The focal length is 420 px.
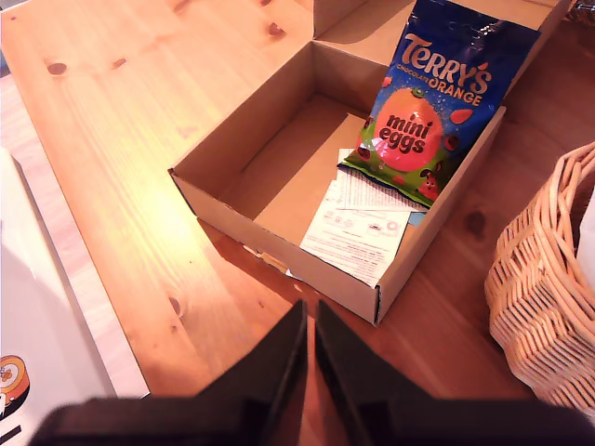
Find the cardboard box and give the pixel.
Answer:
(224, 199)

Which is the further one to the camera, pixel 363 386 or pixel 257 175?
pixel 257 175

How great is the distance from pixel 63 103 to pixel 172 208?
0.23 meters

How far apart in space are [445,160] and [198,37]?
0.38 m

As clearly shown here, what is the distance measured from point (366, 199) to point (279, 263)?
105mm

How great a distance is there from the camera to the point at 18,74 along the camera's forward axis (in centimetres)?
54.6

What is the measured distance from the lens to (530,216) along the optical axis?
0.24m

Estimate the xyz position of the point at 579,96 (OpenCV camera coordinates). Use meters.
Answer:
(0.283, -0.133, 0.433)

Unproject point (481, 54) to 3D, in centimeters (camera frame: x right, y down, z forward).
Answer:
(14.0, -13.6, 33.5)

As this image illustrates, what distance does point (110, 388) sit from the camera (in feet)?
1.04

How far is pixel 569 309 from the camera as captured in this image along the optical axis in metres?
0.21

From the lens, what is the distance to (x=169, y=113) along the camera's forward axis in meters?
0.48

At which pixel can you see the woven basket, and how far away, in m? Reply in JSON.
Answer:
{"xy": [548, 307], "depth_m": 0.226}

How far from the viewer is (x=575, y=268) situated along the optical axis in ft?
0.67

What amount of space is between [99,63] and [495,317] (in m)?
0.54

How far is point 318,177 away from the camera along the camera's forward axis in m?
0.41

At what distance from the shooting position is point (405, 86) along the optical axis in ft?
1.21

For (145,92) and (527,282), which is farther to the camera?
(145,92)

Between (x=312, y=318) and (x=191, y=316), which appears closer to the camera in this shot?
(x=312, y=318)
